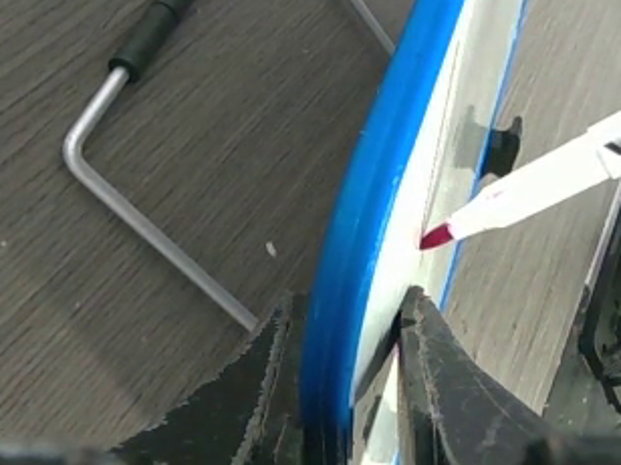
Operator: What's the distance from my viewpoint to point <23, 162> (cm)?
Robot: roughly 21.0 cm
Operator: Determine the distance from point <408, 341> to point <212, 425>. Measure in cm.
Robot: roughly 3.9 cm
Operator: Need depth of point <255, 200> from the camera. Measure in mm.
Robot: roughly 272 mm
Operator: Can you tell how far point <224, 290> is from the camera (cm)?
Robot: roughly 25.2 cm
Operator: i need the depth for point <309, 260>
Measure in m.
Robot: roughly 0.289 m
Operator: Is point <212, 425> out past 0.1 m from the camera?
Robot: no
